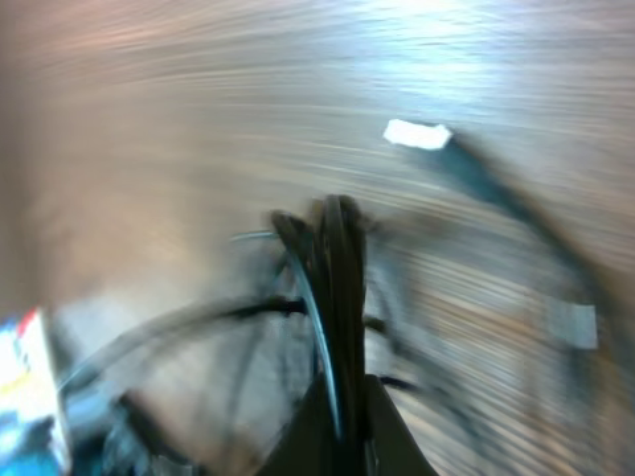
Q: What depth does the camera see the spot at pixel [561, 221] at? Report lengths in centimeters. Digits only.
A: 11
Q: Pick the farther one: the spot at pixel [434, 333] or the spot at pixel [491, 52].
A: spot at pixel [434, 333]
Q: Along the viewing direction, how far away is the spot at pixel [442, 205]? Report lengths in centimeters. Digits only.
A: 14
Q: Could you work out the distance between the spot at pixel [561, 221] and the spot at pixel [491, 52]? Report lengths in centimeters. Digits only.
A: 5
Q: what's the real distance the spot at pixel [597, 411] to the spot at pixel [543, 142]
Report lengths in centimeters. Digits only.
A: 8
